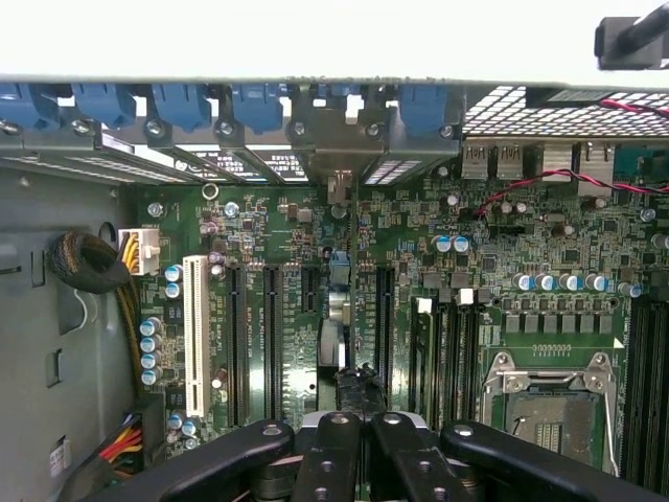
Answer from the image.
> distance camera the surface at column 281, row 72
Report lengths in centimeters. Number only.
7.4
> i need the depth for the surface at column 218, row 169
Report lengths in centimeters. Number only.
17.2
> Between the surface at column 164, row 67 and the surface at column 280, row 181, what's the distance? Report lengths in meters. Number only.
0.136
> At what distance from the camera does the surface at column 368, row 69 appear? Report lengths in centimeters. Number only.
7.3
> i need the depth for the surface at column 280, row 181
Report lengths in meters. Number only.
0.209
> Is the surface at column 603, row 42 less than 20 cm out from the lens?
yes
